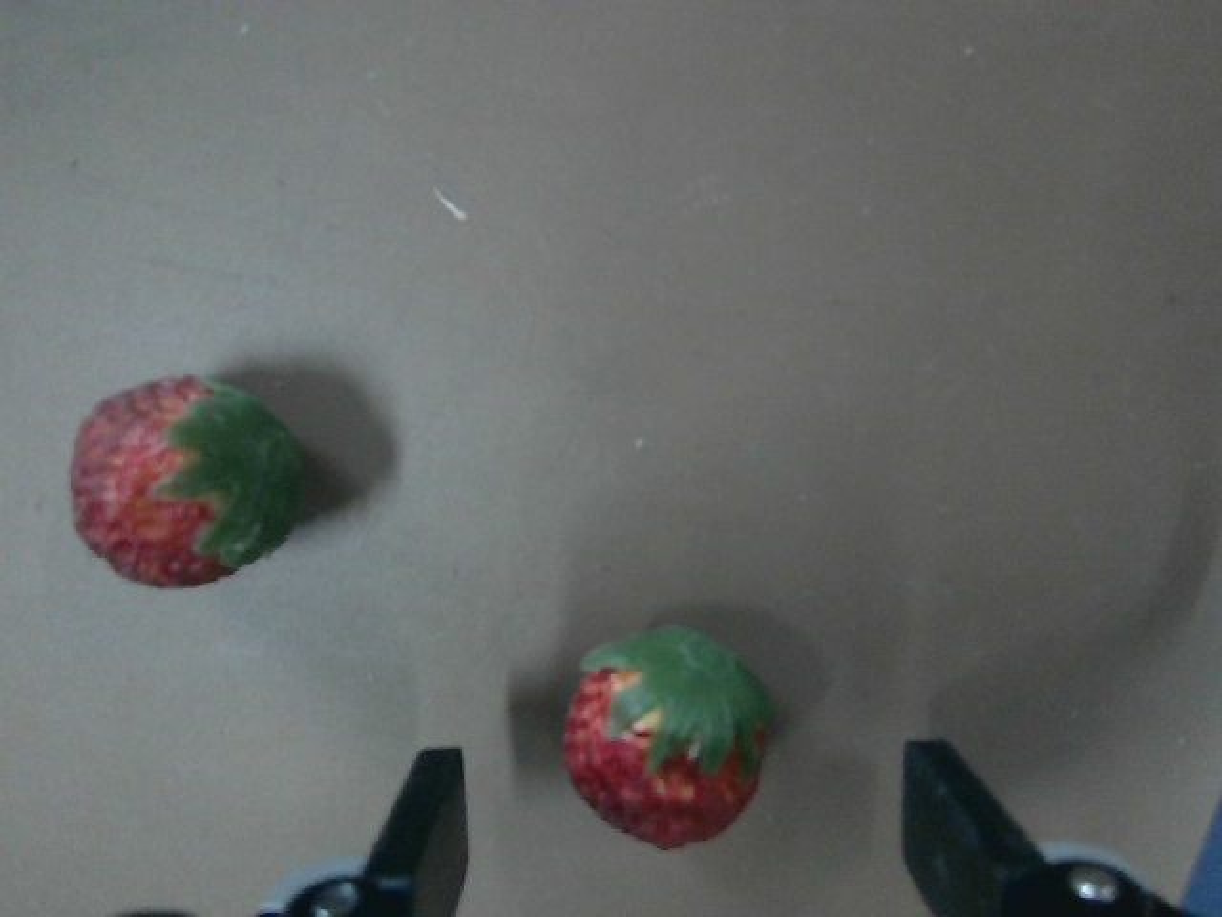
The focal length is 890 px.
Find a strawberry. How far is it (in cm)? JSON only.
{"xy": [669, 721], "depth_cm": 12.9}
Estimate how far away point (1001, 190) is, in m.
0.132
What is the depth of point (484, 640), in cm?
15.3
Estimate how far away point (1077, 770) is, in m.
0.148
